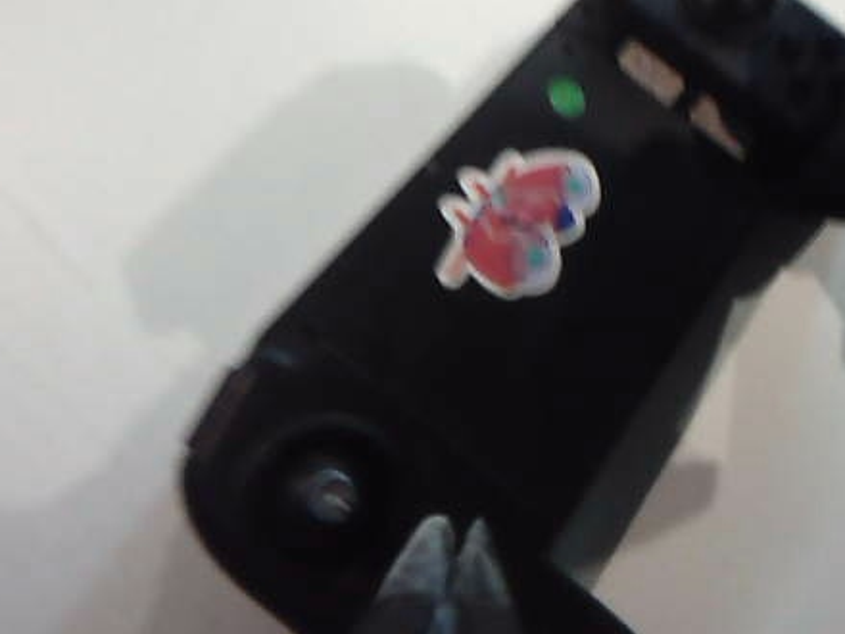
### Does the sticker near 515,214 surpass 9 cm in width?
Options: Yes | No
No

